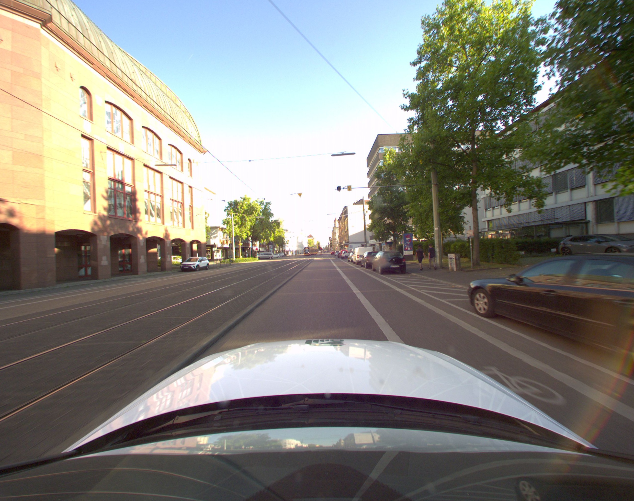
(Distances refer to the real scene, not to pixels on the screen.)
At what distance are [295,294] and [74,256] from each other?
68.7 feet

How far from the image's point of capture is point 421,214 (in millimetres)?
18862

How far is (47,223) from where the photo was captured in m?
14.5

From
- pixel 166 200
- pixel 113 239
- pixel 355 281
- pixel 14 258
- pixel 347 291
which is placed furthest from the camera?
pixel 166 200

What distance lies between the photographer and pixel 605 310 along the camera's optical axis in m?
3.03

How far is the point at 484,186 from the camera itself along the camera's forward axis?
540 inches

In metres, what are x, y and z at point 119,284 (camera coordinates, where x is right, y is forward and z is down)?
(-14.63, 17.16, 2.54)

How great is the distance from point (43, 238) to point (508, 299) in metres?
22.3

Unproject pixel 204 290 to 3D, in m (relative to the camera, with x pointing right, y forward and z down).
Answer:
(-5.23, 10.63, 1.83)

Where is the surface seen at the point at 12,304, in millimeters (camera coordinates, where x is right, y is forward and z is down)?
(-14115, 10850, 2508)

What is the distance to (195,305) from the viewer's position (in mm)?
7583

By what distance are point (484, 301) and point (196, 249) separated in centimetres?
3793

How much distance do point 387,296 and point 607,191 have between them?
7.08 meters

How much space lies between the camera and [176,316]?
623cm

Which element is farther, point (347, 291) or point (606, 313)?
point (347, 291)

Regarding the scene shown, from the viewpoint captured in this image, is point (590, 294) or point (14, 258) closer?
point (590, 294)

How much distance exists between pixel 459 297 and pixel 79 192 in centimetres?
2359

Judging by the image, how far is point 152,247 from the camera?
2723cm

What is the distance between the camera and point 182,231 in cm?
2803

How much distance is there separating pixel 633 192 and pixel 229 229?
5489 cm

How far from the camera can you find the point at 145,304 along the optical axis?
26.5 feet

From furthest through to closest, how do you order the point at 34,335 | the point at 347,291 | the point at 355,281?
1. the point at 355,281
2. the point at 347,291
3. the point at 34,335

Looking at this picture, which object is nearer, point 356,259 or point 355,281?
point 355,281
